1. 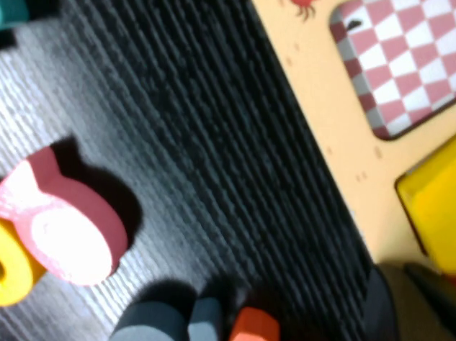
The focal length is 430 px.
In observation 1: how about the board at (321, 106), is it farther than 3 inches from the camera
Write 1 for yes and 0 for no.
1
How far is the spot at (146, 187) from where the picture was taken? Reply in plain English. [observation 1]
The spot at (146, 187) is at a depth of 4.9 inches.
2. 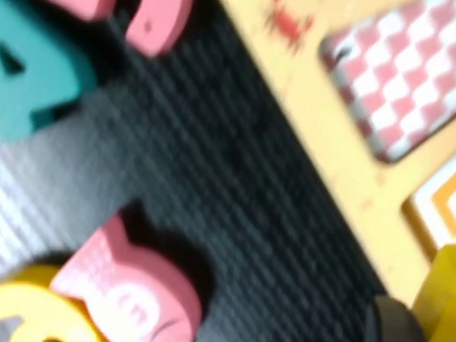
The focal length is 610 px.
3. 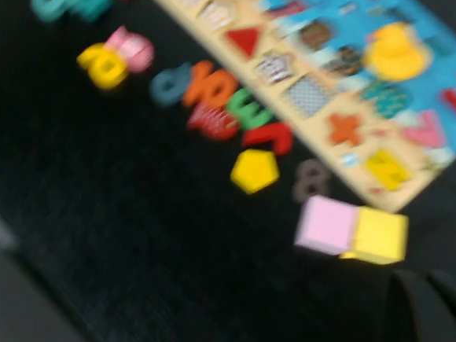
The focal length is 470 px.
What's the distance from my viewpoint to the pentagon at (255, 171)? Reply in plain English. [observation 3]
The photo places the pentagon at (255, 171) at a depth of 15.7 inches.
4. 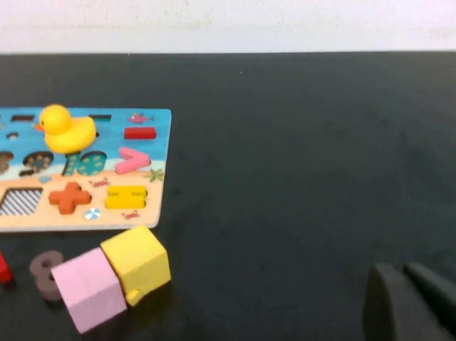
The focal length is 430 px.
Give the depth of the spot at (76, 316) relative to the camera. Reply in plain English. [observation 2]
The photo places the spot at (76, 316) at a depth of 6.4 inches.
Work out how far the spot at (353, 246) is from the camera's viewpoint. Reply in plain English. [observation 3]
The spot at (353, 246) has a depth from the camera of 14.3 inches.
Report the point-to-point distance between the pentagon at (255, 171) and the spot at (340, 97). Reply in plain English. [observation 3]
The vector from the pentagon at (255, 171) to the spot at (340, 97) has a length of 4.2 inches.
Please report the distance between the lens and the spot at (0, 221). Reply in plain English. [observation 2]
The distance between the lens and the spot at (0, 221) is 6.8 inches.
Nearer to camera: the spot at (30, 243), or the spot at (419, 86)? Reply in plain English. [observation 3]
Of the two, the spot at (30, 243) and the spot at (419, 86), the one nearest the camera is the spot at (30, 243).
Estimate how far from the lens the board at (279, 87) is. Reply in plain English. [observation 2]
The distance from the camera to the board at (279, 87) is 5.8 inches.
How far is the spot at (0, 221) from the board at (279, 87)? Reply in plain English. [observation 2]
Between the spot at (0, 221) and the board at (279, 87), the distance is 3.4 inches.
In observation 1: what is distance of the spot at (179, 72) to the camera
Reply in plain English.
From where the picture was taken, the spot at (179, 72) is about 4.4 inches away.
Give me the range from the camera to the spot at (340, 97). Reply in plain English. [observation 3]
The range from the camera to the spot at (340, 97) is 16.9 inches.
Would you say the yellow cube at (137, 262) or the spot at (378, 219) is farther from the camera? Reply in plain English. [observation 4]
Checking the yellow cube at (137, 262) against the spot at (378, 219), the farther from the camera turns out to be the spot at (378, 219).
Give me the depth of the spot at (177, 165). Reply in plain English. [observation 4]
The depth of the spot at (177, 165) is 16.1 inches.
